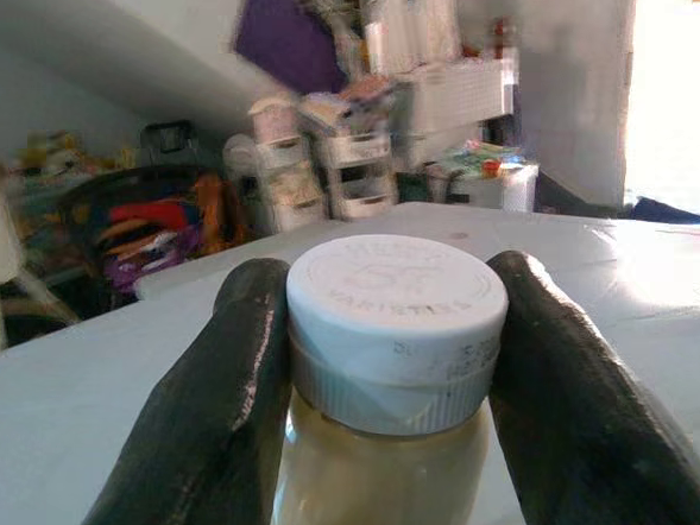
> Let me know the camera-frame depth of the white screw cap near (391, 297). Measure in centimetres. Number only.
7.4
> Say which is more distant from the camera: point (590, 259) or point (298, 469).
point (590, 259)
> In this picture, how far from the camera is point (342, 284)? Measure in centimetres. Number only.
7.8
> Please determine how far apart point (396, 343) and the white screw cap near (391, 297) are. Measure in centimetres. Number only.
1.0
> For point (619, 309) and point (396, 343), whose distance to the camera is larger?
point (619, 309)
